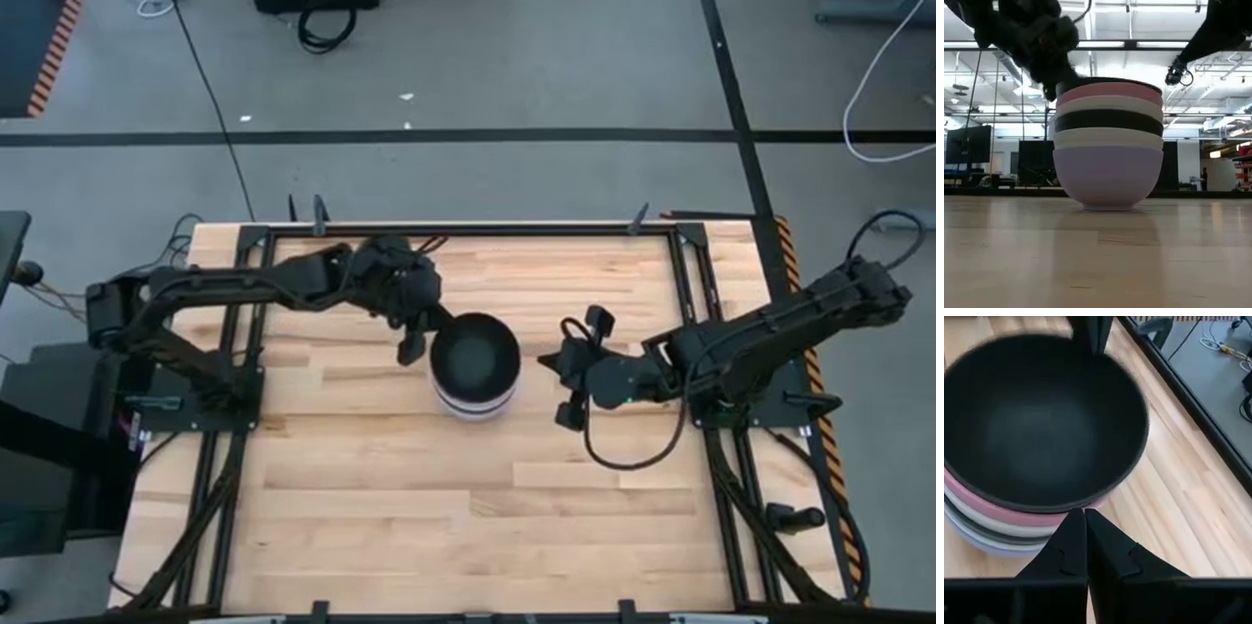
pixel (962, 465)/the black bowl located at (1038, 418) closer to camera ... pixel (962, 465)
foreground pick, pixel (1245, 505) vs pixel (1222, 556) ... pixel (1222, 556)
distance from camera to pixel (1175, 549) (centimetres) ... 34.8
